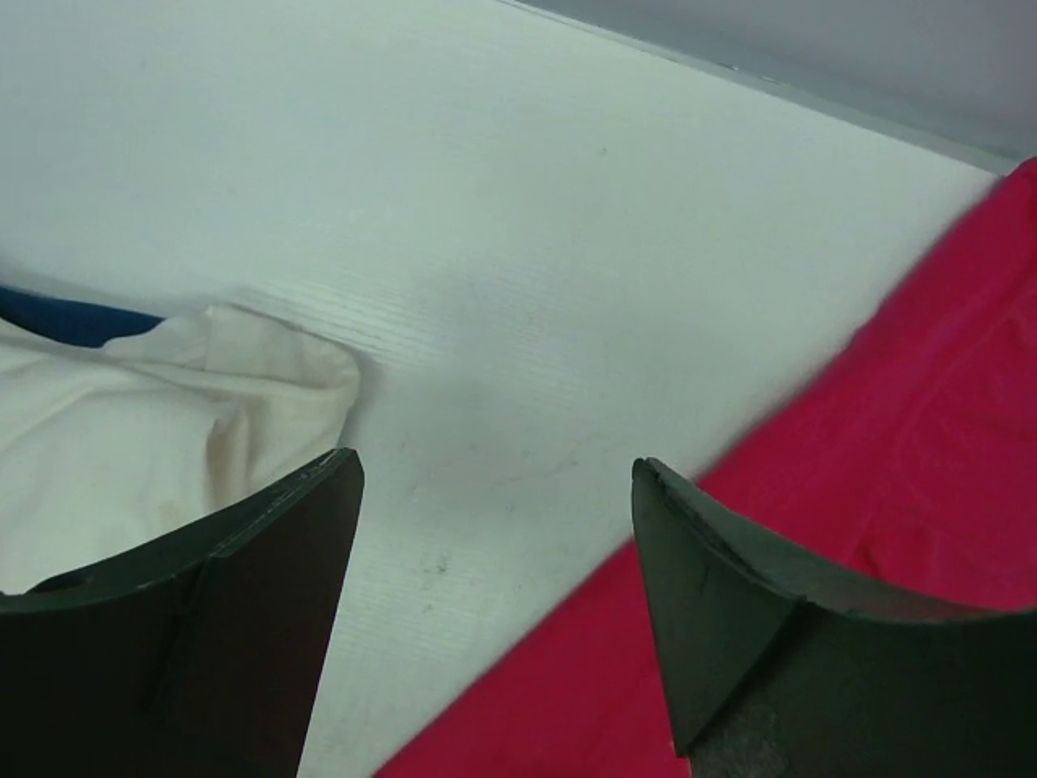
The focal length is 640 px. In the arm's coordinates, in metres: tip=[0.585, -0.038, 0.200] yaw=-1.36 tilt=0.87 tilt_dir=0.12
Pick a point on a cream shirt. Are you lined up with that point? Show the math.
Cream shirt: pixel (128, 438)
Where the gripper would land, going straight down: (469, 421)
Error right in the image ≈ -0.129 m
Error up in the image ≈ -0.002 m
Image right, in the arm's axes = (cos(yaw), sin(yaw)) = (cos(-1.36), sin(-1.36)) = (0.209, -0.978)
Image up, in the arm's axes = (-sin(yaw), cos(yaw)) = (0.978, 0.209)
Move = error right · image right + error up · image up = -0.129 · (0.209, -0.978) + (-0.002) · (0.978, 0.209) = (-0.029, 0.126) m
Goal = tip + move = (0.585, -0.038) + (-0.029, 0.126) = (0.556, 0.088) m
Distance to move = √((-0.029)² + 0.126²) = 0.129 m
Lined up (within 0.02 m)? 0.129 ≥ 0.02, so no
